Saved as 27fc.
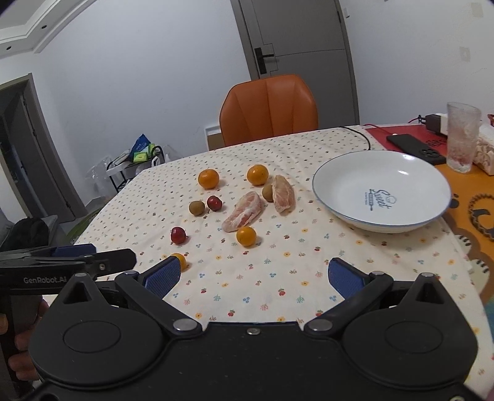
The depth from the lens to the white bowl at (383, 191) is 318 mm.
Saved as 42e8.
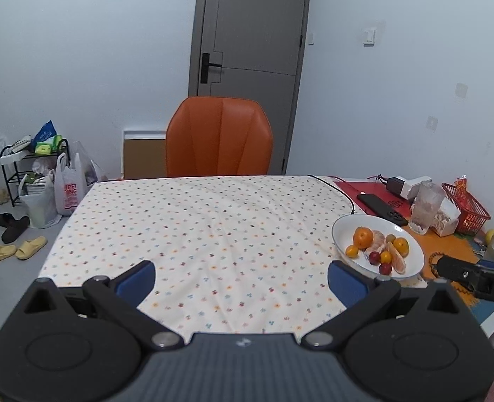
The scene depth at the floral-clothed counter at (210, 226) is 531 mm.
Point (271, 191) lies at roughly 697 mm from the camera.
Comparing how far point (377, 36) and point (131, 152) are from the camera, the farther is point (131, 152).
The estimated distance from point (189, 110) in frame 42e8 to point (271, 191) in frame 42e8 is 661 mm.
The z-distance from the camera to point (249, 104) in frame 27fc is 1082 mm.
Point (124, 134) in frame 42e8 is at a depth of 1846 mm.
